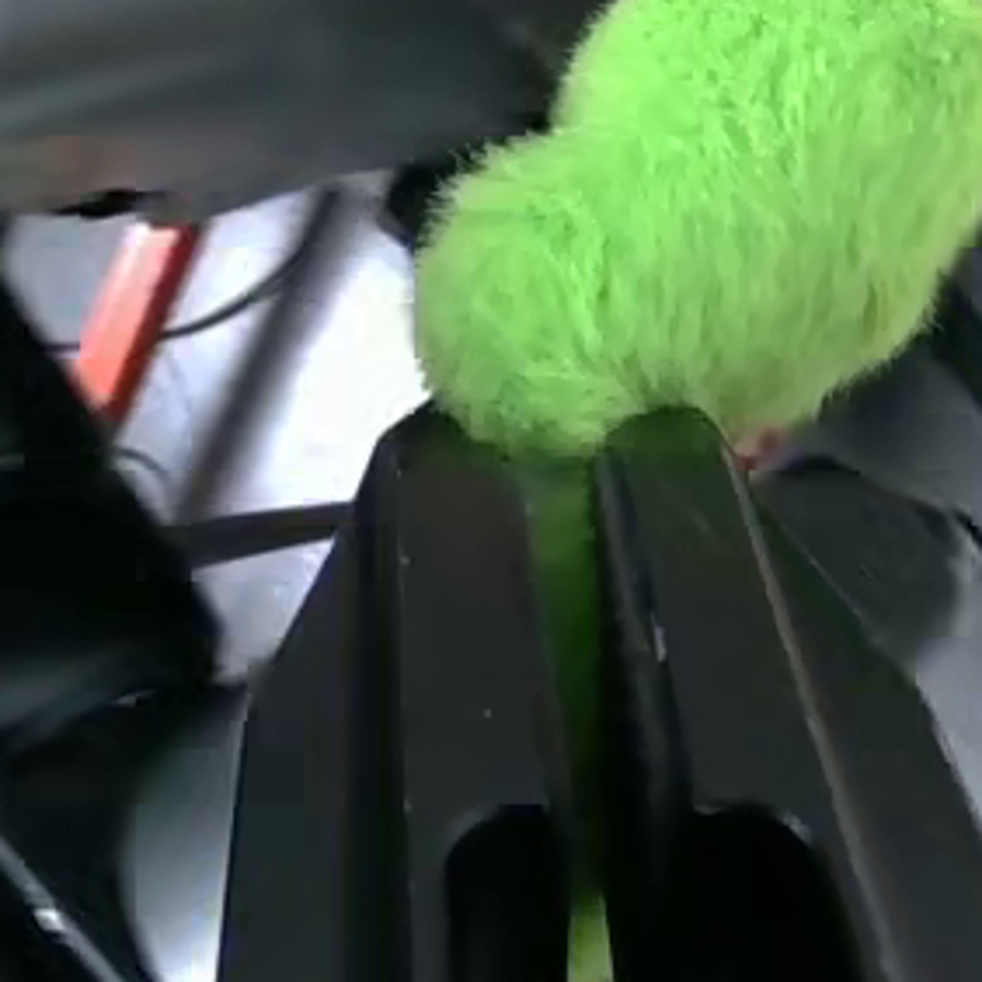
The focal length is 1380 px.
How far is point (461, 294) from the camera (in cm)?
9.4
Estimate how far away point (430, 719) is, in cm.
6.6
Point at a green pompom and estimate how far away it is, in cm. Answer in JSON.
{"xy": [757, 182], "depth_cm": 9.3}
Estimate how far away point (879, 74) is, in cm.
9.3
